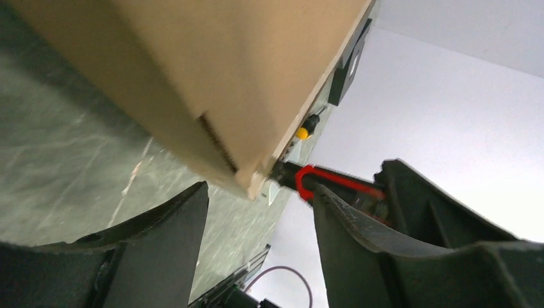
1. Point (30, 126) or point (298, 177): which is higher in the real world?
point (298, 177)
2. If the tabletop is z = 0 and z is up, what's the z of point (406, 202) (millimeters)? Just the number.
154
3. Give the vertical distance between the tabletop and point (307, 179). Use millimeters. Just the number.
88
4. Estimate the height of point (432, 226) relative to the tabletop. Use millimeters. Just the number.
172
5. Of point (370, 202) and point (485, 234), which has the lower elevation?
point (370, 202)
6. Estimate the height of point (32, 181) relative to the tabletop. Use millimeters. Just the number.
0
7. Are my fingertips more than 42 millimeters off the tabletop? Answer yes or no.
Yes
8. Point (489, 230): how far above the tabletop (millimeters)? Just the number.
198
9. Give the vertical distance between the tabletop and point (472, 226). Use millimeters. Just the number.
191
